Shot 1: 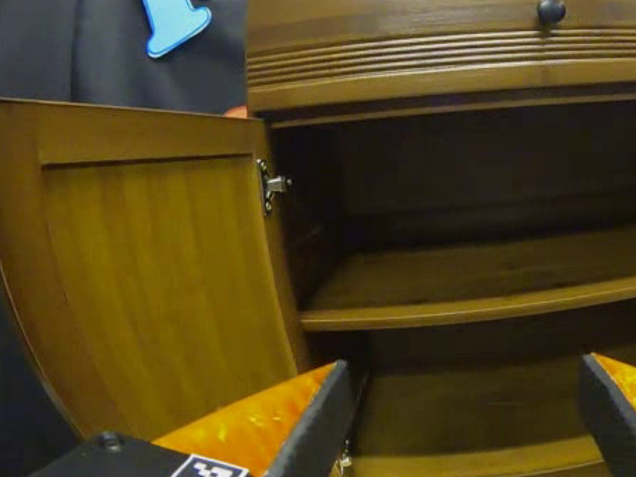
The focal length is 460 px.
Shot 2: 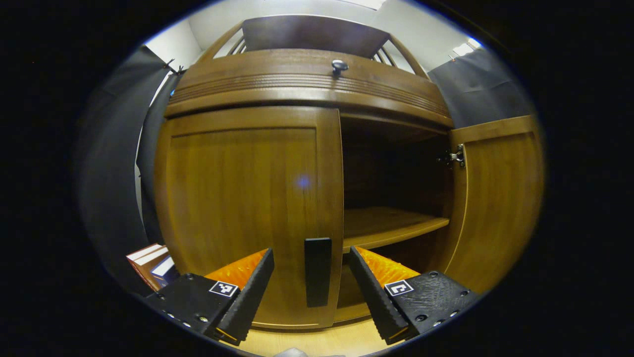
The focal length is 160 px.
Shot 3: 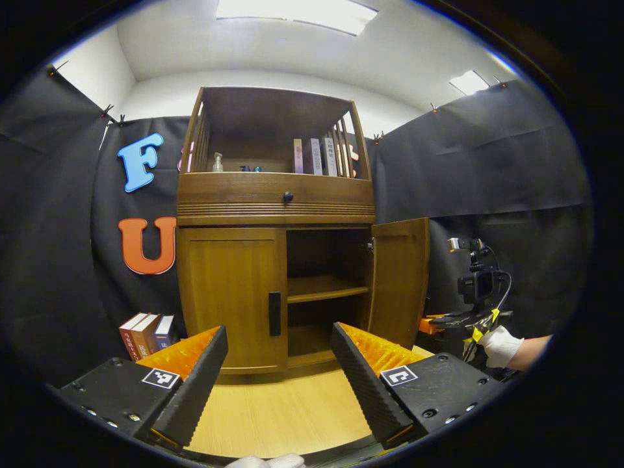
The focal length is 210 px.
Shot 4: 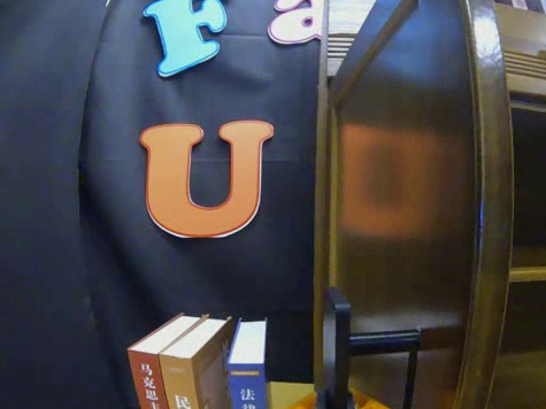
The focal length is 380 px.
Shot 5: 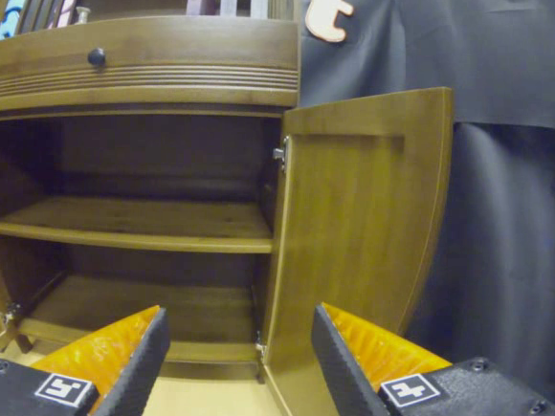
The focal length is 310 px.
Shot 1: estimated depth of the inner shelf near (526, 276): 44.7 cm
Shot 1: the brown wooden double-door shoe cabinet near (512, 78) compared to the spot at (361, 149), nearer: the brown wooden double-door shoe cabinet near (512, 78)
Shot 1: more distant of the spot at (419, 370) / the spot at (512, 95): the spot at (419, 370)
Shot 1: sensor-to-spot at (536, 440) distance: 50.5 cm
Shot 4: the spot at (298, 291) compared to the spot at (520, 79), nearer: the spot at (520, 79)
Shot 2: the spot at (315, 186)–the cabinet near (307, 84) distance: 14.8 cm
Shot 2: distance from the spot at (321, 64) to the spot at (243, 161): 19.3 cm
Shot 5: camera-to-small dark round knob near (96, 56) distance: 31.0 cm
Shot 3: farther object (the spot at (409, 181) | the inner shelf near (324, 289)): the spot at (409, 181)
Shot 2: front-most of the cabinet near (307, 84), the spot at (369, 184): the cabinet near (307, 84)
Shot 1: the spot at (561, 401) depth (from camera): 57.5 cm
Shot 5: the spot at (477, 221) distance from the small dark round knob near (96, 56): 95.5 cm
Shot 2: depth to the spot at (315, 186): 17.5 cm
